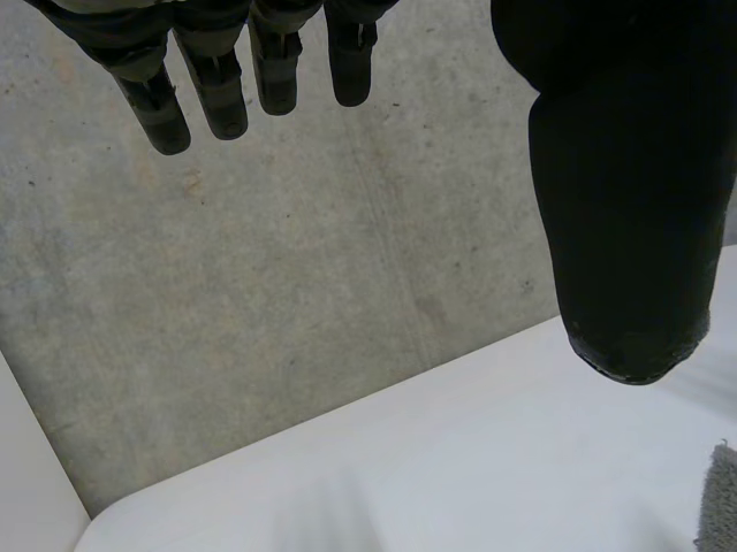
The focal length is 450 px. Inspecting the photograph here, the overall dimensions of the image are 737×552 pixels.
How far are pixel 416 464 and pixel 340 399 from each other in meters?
0.227

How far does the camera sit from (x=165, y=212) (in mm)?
644

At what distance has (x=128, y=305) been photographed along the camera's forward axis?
0.650m

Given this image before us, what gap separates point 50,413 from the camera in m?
0.646

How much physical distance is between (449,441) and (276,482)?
9.13 inches

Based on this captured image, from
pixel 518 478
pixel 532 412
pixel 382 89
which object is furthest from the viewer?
pixel 382 89

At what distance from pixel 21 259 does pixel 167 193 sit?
0.213 m

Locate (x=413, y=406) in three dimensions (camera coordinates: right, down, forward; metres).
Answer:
(0.065, 0.187, 0.667)

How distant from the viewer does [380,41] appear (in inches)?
26.65

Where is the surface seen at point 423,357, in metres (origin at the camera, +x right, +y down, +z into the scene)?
(0.090, 0.130, 0.762)

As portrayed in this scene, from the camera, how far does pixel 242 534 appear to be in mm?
509

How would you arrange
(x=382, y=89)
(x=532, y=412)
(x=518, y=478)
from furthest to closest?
(x=382, y=89)
(x=532, y=412)
(x=518, y=478)

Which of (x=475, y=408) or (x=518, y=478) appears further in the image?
(x=475, y=408)

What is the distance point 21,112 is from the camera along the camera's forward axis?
1.933 feet

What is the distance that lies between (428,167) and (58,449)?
2.292ft

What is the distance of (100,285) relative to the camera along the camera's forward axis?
0.638m

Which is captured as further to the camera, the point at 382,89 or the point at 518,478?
the point at 382,89

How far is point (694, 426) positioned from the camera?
48.7 centimetres

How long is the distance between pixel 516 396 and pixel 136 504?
1.859ft

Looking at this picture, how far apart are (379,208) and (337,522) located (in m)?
0.440

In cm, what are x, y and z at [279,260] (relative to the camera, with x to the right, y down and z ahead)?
(-13.7, -3.0, 68.8)

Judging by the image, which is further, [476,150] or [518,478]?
[476,150]

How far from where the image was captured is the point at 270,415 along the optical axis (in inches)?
28.24
